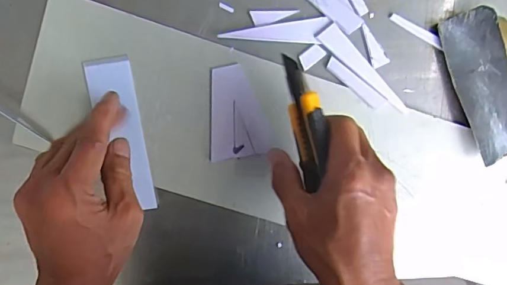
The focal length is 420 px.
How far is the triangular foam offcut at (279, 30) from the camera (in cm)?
36.7
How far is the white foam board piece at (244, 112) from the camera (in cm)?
37.5
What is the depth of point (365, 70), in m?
0.38
